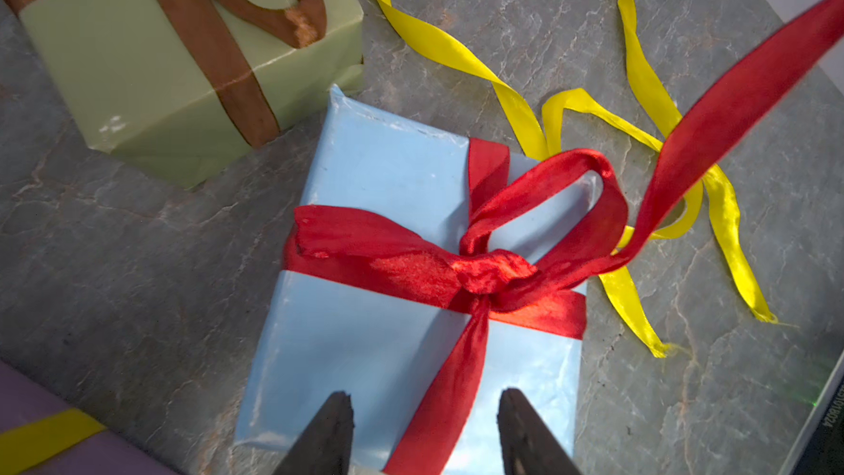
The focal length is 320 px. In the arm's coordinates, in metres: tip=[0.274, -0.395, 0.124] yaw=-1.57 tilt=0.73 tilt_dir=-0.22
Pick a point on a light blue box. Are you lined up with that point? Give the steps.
Light blue box: at (378, 352)
Going straight down, the gripper lands at: (407, 391)
Gap right in the image: about -0.011 m
Gap up in the image: about 0.013 m
Image right, in the arm's axes = (cos(yaw), sin(yaw)) = (cos(-1.57), sin(-1.57)) = (0.001, -1.000)
Image up, in the arm's axes = (-sin(yaw), cos(yaw)) = (1.000, 0.001)
Move = gap right * image right + gap up * image up = -0.011 * (0.001, -1.000) + 0.013 * (1.000, 0.001) = (0.013, 0.011) m
Goal = tip + move = (0.274, -0.395) + (0.013, 0.011) = (0.287, -0.384) m
Length of the move = sqrt(0.013^2 + 0.011^2) = 0.017 m
Lined up (within 0.02 m)? 0.017 < 0.02, so yes
